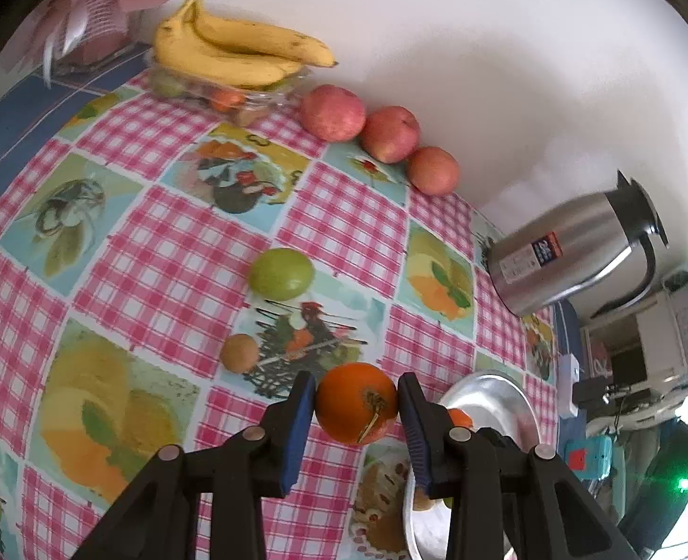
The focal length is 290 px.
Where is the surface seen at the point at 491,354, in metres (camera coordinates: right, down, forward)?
(0.183, 0.090, 0.318)

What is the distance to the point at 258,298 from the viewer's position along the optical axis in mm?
216

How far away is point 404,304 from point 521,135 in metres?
0.315

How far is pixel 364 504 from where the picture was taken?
17.9 centimetres

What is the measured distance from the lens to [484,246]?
423 mm

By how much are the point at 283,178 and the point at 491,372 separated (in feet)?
0.942

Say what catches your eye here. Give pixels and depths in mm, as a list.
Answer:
- brown kiwi-like fruit (240, 353): 172 mm
- orange (356, 402): 99 mm
- green apple (280, 273): 196 mm
- checked tablecloth (169, 273): 188 mm

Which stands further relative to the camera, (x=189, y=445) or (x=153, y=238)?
(x=153, y=238)

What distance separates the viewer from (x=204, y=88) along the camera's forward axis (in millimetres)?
238

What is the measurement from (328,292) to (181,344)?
12.8 cm

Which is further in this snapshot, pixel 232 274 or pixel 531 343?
pixel 531 343

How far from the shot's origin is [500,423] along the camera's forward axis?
0.280 metres

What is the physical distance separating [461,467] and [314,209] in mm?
252

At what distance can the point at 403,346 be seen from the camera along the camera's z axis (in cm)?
26.0

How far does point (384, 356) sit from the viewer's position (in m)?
0.245

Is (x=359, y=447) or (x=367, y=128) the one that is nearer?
(x=359, y=447)

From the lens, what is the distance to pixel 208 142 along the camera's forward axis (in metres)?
0.248

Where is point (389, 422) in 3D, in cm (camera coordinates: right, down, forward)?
(1.7, 5.5, 10.2)
